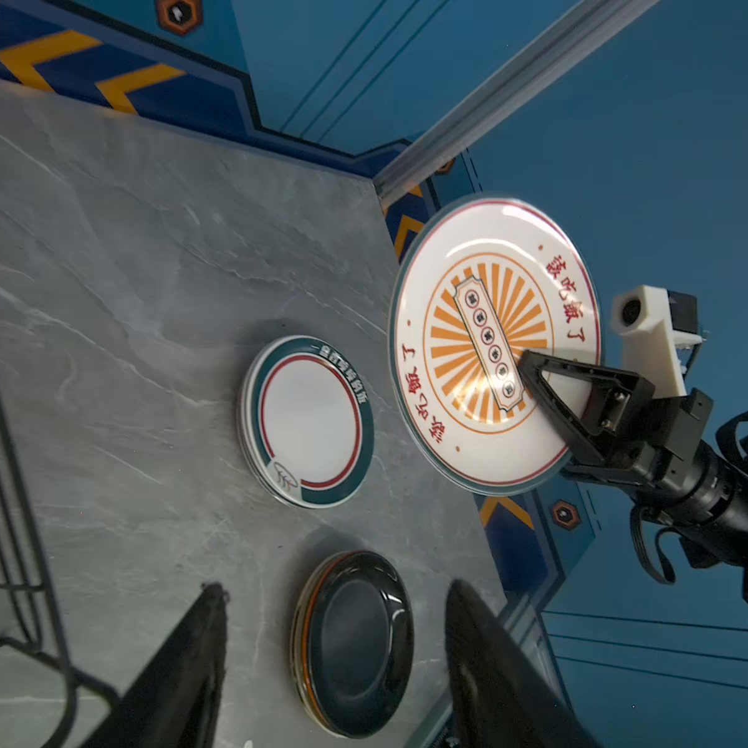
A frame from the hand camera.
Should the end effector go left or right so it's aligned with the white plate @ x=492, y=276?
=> right
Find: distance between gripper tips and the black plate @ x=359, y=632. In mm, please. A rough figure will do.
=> 403 millimeters
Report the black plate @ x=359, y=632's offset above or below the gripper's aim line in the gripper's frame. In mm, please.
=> 340 millimeters down
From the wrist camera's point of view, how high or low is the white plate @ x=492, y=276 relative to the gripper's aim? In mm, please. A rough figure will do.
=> 14 millimeters up
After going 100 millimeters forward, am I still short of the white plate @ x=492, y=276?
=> yep
